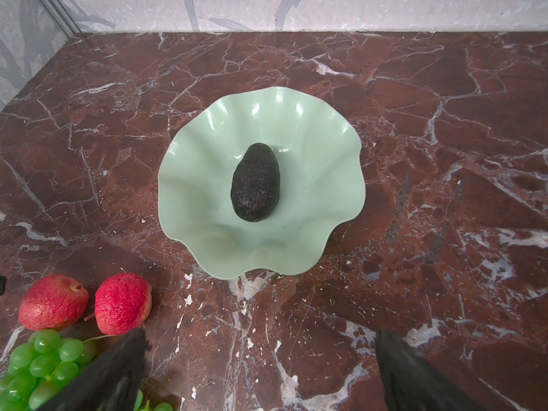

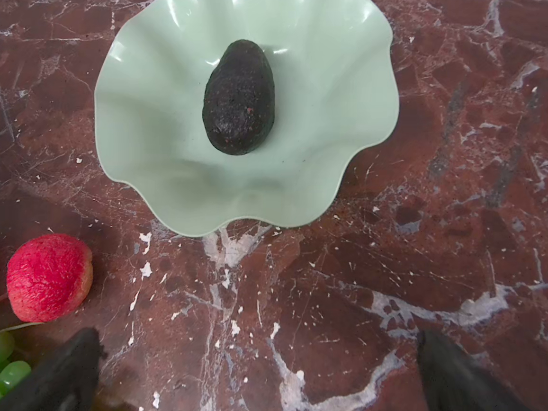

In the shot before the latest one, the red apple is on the left.
